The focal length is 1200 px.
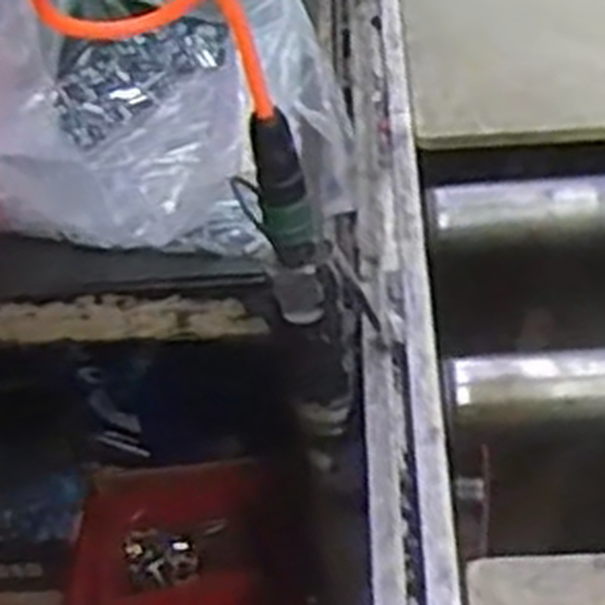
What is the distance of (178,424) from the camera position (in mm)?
1042

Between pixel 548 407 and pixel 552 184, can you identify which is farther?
pixel 552 184

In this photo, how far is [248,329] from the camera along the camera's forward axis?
2.322 feet

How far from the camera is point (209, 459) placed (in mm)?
1015

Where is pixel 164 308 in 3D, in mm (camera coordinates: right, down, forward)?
(-80, 3, 698)

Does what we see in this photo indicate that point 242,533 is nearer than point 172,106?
No

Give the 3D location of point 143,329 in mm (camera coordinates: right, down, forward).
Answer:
(-93, 15, 705)

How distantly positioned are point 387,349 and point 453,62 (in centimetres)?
26.1

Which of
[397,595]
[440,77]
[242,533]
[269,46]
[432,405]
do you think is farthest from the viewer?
[242,533]

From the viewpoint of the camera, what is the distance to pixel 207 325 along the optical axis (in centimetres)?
70.6

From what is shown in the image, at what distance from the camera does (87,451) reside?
103.9 centimetres

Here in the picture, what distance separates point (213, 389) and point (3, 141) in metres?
0.412

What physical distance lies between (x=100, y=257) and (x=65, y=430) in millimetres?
356

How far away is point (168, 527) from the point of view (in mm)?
1011

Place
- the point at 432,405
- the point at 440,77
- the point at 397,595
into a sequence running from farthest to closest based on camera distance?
1. the point at 440,77
2. the point at 432,405
3. the point at 397,595

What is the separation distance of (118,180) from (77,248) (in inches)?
1.94

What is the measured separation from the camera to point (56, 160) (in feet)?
2.227

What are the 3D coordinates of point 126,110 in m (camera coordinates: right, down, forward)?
(-0.115, -0.126, 0.776)

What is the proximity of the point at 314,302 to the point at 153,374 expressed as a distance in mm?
432

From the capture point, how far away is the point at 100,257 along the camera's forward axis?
2.367 ft

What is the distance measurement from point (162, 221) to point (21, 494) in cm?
42.1

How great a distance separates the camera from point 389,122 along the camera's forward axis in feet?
2.685
